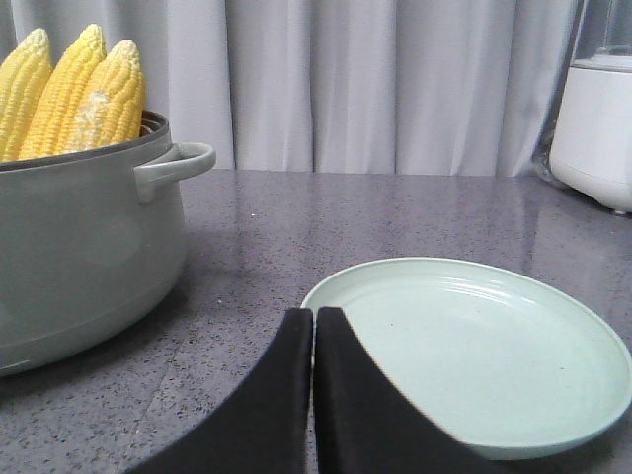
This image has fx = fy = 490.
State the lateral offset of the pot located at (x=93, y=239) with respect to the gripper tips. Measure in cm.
left 12.6 cm
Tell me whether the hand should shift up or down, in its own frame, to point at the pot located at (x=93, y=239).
down
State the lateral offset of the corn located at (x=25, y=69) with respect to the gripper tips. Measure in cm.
left 23.2 cm
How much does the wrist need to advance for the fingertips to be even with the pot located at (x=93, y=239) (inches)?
6.4 in
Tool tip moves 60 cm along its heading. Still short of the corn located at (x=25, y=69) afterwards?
no
